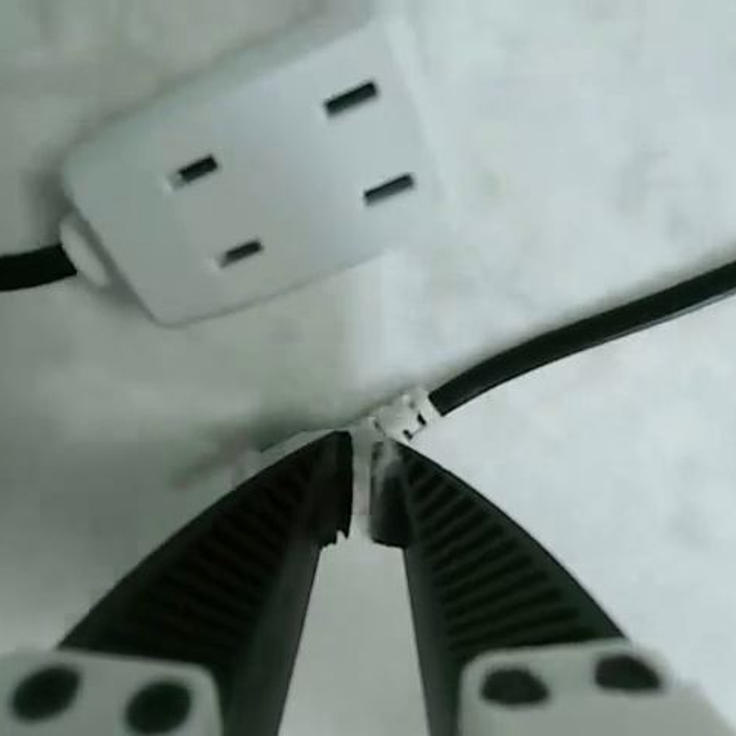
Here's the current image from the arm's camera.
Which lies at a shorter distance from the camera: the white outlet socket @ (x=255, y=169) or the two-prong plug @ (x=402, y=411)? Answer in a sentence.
When the white outlet socket @ (x=255, y=169) and the two-prong plug @ (x=402, y=411) are compared by distance to the camera, the closer is the white outlet socket.
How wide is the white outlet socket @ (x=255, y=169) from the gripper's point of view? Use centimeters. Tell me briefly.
The white outlet socket @ (x=255, y=169) measures 3.3 cm across.
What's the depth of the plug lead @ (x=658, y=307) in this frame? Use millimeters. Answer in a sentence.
From where the picture was taken, the plug lead @ (x=658, y=307) is about 127 mm away.
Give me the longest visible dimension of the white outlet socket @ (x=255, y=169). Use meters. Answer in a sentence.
Judging from the image, the white outlet socket @ (x=255, y=169) is about 0.054 m long.
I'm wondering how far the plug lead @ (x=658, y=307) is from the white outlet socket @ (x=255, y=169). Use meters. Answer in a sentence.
A straight line from the white outlet socket @ (x=255, y=169) to the plug lead @ (x=658, y=307) would be 0.076 m long.
